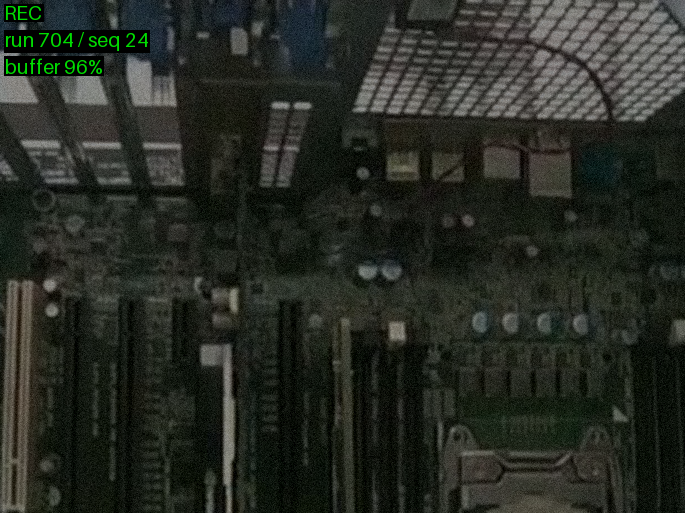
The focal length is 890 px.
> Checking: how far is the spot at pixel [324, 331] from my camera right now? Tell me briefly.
Estimated at 34.9 cm.
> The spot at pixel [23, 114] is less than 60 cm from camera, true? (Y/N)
Y.
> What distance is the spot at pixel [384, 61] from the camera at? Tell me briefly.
29.1 cm from the camera.
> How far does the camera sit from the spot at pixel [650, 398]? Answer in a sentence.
That's 36.0 cm.
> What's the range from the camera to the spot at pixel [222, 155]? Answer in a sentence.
That's 30.0 cm.
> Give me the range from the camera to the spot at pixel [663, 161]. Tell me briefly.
Around 35.8 cm.
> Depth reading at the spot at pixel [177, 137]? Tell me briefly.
Estimated at 29.6 cm.
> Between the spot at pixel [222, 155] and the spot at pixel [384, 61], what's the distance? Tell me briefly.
Estimated: 6.1 cm.
